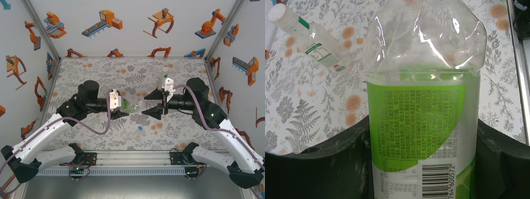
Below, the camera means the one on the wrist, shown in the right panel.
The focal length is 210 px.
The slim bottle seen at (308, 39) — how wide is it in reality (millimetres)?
68 mm

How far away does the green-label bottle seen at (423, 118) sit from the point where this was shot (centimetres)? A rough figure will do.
8 cm

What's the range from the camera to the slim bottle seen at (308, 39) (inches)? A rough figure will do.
16 in

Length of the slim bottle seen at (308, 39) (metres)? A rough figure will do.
0.19 m

